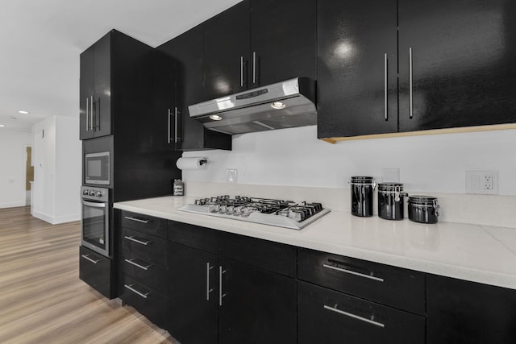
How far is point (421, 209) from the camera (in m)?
1.14
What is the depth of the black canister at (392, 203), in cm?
123.1
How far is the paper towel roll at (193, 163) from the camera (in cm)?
213.7
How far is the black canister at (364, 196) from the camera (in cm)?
131.1
